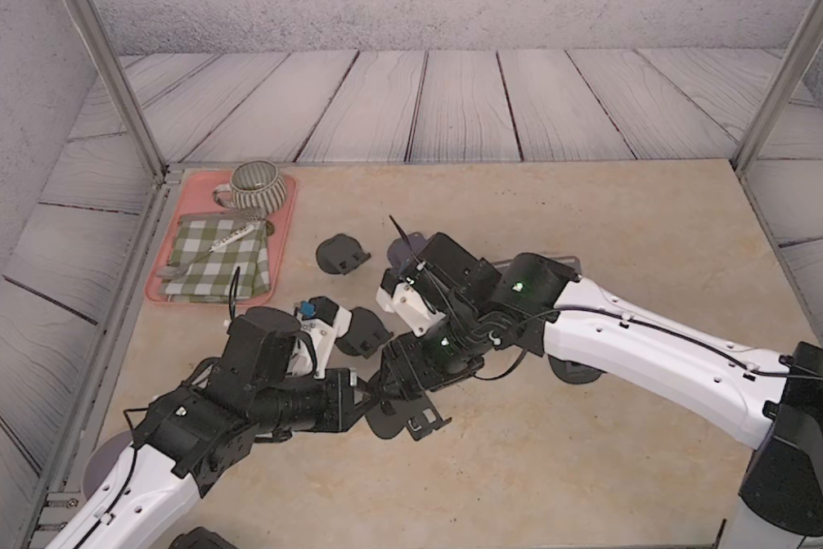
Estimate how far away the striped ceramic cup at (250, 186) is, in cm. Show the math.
Endpoints: (214, 186), (286, 186)
Real span ≈ 13.0 cm
Apparent span = 286 - 214 = 72 px
Focal length ≈ 620 px
Depth = focal length · real span / apparent span = 620 · 13.0 / 72 = 111.9 cm
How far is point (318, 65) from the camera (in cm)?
110.2
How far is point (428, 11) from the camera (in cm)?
103.0
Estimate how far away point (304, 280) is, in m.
1.07
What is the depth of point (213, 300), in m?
1.02
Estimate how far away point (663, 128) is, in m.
1.22
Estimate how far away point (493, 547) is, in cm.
80.2
